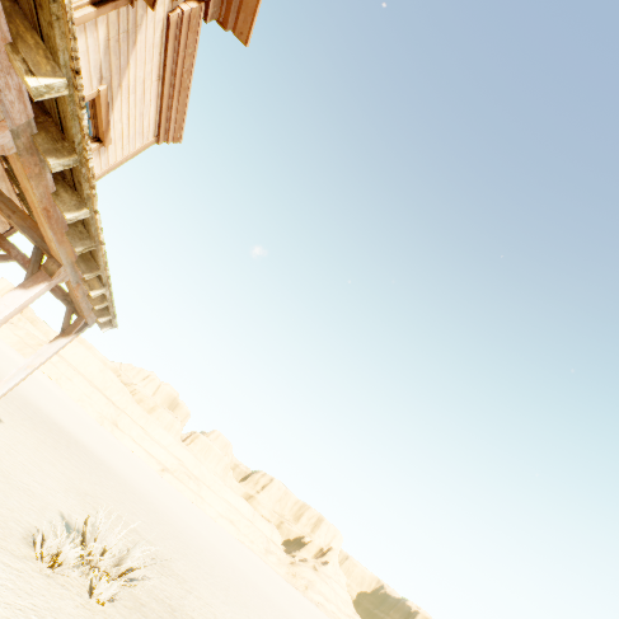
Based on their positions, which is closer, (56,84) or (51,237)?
(56,84)

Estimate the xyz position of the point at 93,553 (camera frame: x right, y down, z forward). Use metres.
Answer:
(-3.97, 4.52, 7.17)

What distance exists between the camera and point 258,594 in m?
25.4

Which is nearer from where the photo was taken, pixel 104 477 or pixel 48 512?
pixel 48 512

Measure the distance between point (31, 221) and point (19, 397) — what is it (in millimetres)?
25115

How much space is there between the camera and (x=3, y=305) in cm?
433

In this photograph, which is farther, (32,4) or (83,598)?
(83,598)

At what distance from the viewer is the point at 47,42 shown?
87.1 inches

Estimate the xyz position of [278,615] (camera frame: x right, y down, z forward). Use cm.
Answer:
(-186, 1862, 2313)

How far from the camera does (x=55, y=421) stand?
89.4 feet

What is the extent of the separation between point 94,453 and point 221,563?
11.6 meters

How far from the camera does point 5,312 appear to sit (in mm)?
4316

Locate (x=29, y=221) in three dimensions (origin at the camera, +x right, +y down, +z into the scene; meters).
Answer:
(-3.12, -0.94, 4.68)

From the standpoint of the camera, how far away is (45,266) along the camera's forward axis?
4.53m

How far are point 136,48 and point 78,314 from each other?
408 cm

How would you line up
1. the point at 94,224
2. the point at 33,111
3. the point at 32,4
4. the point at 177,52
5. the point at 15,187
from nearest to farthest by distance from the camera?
the point at 32,4 < the point at 33,111 < the point at 94,224 < the point at 15,187 < the point at 177,52

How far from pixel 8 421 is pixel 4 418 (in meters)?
0.17

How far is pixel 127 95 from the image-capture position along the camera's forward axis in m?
6.77

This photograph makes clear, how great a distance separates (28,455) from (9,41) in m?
13.5

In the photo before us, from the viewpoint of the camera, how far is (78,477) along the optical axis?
15028 mm

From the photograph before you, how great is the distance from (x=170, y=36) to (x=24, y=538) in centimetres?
828

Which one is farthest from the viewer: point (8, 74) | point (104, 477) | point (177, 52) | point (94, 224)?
point (104, 477)

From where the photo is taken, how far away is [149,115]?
7.64m
